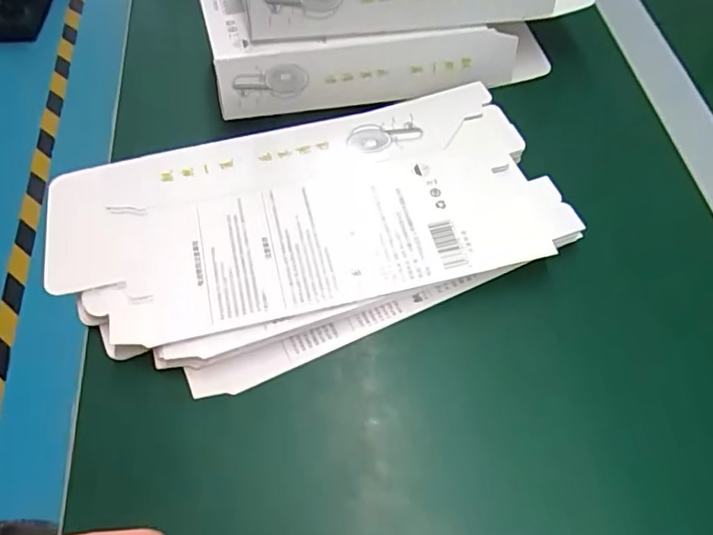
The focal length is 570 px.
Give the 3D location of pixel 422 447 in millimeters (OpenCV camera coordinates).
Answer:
(35, 95, 298)

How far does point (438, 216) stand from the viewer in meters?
0.35

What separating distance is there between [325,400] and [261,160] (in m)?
0.16

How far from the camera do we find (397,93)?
0.41 metres

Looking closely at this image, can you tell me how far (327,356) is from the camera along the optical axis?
320 millimetres

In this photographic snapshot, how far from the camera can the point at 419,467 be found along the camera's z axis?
29.3 centimetres

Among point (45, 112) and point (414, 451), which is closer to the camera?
point (414, 451)

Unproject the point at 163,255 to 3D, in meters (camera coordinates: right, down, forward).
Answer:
(-0.113, -0.007, 0.330)

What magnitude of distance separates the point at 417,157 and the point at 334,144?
5.6cm

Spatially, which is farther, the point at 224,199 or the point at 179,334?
the point at 224,199

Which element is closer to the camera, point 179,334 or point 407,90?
point 179,334

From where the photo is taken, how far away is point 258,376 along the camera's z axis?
0.32 metres

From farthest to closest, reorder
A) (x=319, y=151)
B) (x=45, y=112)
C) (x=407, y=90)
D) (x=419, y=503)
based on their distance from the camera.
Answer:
(x=45, y=112) > (x=407, y=90) > (x=319, y=151) > (x=419, y=503)

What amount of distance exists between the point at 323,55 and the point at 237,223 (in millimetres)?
133

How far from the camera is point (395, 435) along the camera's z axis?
0.30m

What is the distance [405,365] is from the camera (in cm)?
31.6

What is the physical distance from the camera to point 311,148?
37.1 centimetres

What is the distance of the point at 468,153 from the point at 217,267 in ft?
0.58

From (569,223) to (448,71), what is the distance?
148 millimetres

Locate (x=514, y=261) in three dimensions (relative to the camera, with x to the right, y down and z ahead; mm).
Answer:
(92, -4, 329)

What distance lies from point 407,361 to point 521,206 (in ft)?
0.40

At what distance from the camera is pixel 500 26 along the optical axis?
411 mm

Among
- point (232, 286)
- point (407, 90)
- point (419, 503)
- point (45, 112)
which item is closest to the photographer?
point (419, 503)
